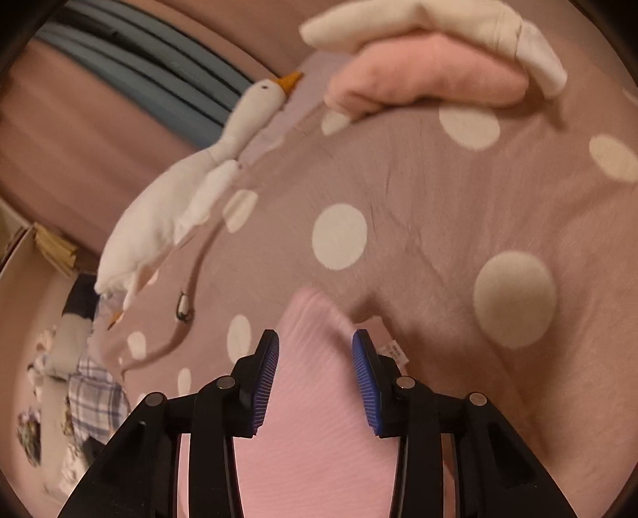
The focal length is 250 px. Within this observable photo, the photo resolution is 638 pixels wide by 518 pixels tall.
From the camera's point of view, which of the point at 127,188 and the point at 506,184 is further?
the point at 127,188

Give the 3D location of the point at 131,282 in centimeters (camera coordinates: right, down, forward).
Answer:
(-49.3, 5.3, 51.3)

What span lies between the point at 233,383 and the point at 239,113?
2.426 feet

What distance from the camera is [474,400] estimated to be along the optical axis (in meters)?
0.061

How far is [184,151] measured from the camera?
94.0cm

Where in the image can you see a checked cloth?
(98, 395)

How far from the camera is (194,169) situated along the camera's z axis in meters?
0.555

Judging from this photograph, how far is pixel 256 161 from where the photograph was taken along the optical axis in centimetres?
40.0

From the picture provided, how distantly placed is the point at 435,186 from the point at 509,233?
83 millimetres

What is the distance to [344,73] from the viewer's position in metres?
0.218

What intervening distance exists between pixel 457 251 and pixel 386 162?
12.2cm

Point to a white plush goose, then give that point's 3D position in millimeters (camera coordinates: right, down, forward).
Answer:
(170, 203), at (-359, -140, 513)

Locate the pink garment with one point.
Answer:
[314,419]

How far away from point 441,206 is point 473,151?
76 mm

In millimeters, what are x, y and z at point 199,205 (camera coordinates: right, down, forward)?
(-264, -121, 497)

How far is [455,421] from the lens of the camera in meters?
0.060

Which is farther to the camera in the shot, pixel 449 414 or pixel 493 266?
pixel 493 266

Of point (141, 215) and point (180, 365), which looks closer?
point (180, 365)

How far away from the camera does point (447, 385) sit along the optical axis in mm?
139

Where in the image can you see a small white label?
(394,353)

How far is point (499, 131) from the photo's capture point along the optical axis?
18.2cm
